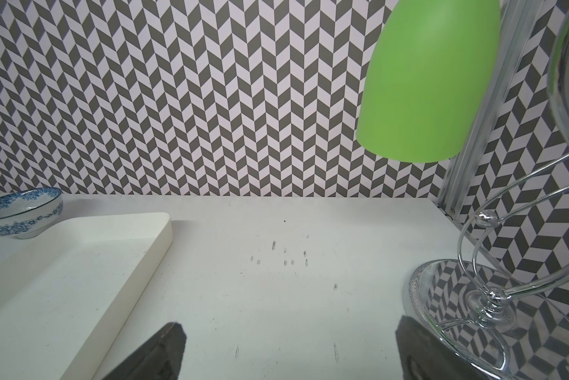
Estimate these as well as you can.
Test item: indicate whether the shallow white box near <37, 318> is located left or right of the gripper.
Left.

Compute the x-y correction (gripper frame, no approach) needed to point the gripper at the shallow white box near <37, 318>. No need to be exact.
Left: 0.28 meters; down: 0.14 meters.

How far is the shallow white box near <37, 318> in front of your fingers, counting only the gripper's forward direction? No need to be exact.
0.11 meters.

